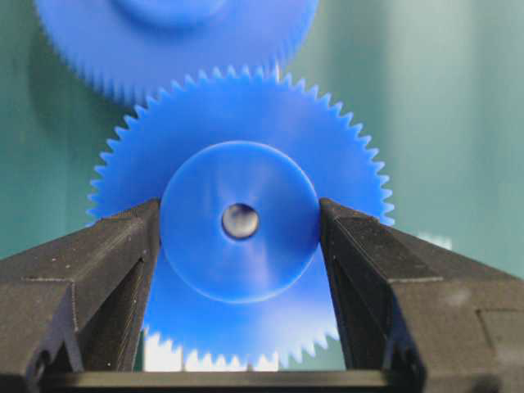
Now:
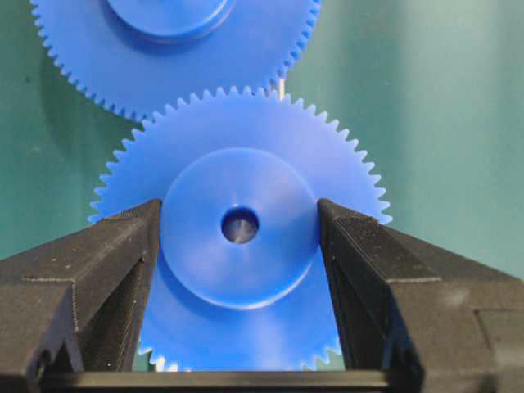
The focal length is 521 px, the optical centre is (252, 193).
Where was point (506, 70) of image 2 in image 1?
out of view
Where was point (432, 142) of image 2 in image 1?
[473, 120]
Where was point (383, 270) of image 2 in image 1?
on the gripper
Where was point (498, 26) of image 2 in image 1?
out of view
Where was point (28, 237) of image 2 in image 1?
[64, 195]
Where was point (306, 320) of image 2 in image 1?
hidden
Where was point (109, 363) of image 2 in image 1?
on the gripper
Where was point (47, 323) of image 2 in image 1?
on the gripper
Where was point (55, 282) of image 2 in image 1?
on the gripper
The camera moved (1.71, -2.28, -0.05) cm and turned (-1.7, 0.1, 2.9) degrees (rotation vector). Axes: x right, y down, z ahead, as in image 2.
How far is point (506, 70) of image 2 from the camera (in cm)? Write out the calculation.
Match in image 1: out of view, so can't triangulate
Estimated depth ≈ 23.6 cm
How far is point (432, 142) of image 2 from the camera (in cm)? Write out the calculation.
Match in image 1: (473, 120)
Lens distortion: small
With the camera's turn undone = (473, 120) rotated by (1.7, -0.1, -2.9) degrees = (469, 93)
Parallax in y = 93 − 142 = -49 px
Pixels from centre = 93 − 193 = -100 px
Depth = (focal length × move down − pixels from centre × move ahead) / parallax = (521 × (-2.28) − (-100) × (-0.05)) / (-49) = (-1187.88 − 5) / (-49) = -1192.88 / (-49) = 24.3 cm
